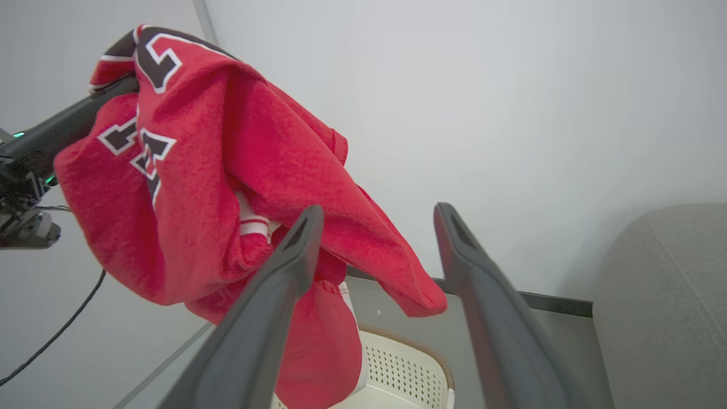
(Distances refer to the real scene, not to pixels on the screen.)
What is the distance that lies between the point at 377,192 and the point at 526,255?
35.3 centimetres

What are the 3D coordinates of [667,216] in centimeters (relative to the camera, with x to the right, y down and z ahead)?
(42.0, -0.8, 36.4)

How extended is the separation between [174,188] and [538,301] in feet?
2.401

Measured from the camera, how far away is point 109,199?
0.145 meters

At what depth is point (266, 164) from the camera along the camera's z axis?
0.450ft

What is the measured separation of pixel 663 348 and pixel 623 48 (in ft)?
1.299

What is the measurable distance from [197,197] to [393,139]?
1.681 ft

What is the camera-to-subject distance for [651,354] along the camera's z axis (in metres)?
0.293

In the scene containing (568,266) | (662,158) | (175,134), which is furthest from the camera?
(568,266)

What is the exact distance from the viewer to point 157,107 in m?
0.112

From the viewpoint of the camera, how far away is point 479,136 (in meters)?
0.514

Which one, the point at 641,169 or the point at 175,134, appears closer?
the point at 175,134

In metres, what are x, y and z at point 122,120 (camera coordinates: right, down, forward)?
(-0.124, -0.052, 0.139)

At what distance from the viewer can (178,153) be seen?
0.116 meters

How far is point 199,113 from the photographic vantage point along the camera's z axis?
4.60 inches

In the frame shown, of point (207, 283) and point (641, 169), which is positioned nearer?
point (207, 283)

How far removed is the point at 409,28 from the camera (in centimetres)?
47.7

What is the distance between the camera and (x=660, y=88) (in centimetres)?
37.7

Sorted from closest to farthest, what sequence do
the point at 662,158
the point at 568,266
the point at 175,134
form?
1. the point at 175,134
2. the point at 662,158
3. the point at 568,266

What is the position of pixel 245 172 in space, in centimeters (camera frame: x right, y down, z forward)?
(-5.8, -2.5, 13.8)

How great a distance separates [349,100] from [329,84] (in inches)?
2.19

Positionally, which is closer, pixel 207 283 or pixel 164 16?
pixel 207 283

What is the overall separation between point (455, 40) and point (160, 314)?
815 millimetres
